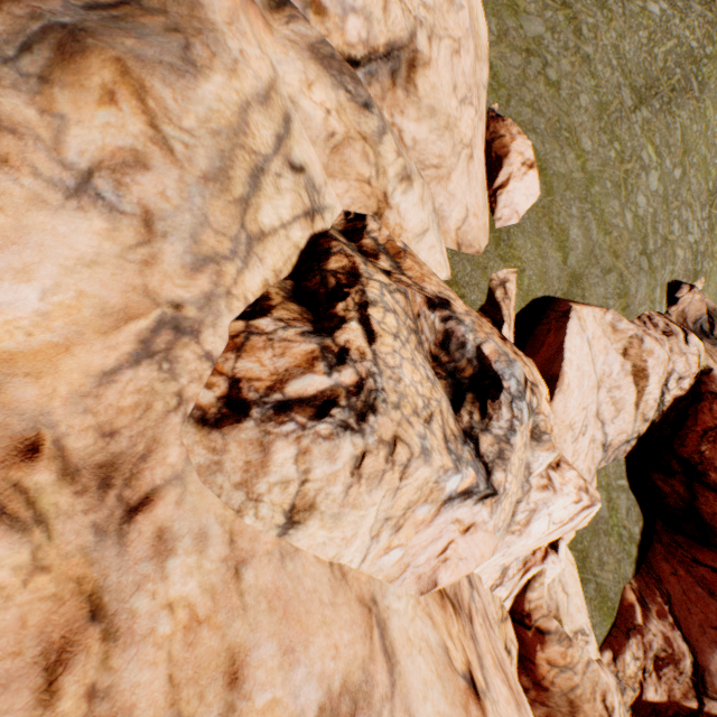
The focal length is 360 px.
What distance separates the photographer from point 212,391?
3703mm

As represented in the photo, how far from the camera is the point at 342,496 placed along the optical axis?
147 inches

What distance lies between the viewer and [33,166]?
340 centimetres

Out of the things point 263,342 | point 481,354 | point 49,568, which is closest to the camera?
point 49,568

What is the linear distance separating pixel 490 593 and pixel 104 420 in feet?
31.4

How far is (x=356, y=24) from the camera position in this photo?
7.22 metres

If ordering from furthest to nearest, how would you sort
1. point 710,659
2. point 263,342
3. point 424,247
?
point 710,659 > point 424,247 > point 263,342

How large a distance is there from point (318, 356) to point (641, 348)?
1416 cm

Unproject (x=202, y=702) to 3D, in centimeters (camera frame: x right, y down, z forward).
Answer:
(-104, 229, 239)

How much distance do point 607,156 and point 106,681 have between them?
2073 centimetres

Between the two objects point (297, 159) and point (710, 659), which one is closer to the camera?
point (297, 159)

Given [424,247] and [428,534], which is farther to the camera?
[424,247]

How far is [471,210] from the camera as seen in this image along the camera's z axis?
10102 millimetres

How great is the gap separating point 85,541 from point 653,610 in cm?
1791

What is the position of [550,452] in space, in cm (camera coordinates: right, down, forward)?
(350, 170, 652)

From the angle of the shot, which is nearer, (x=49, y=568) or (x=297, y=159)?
(x=49, y=568)

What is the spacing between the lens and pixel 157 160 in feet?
12.3

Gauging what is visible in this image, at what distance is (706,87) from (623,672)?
93.2 ft

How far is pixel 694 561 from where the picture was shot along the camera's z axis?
1415 cm

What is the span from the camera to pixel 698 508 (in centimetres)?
1460

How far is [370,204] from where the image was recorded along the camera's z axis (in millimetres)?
6918

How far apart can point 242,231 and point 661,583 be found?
61.5 feet

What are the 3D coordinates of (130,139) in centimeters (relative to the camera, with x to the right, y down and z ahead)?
(-232, -223, 365)
